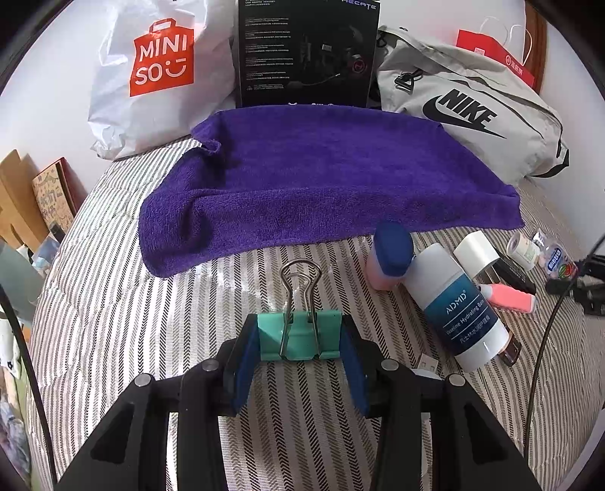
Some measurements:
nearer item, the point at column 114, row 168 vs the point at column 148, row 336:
point at column 148, row 336
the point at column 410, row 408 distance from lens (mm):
52
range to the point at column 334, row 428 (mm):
92
